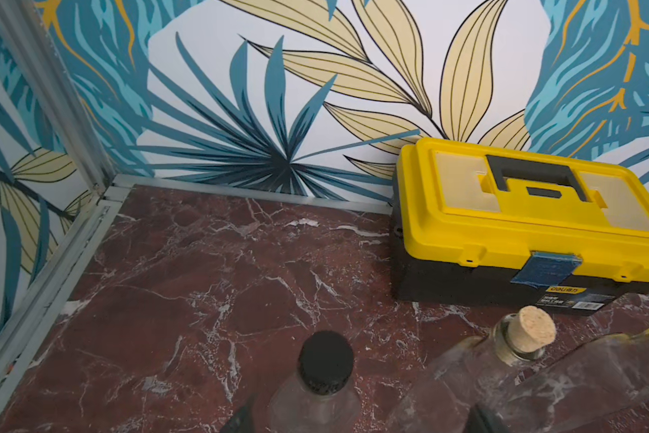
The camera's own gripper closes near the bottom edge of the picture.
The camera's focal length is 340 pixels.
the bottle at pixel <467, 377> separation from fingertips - 18.0 cm
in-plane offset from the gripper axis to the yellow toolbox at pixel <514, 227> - 17.7 cm right and 9.0 cm down
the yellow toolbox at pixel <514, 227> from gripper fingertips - 34.6 cm
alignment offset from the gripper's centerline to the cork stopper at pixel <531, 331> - 10.0 cm right and 5.3 cm down
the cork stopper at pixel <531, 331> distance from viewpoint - 19.9 cm
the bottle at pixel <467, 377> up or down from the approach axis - down
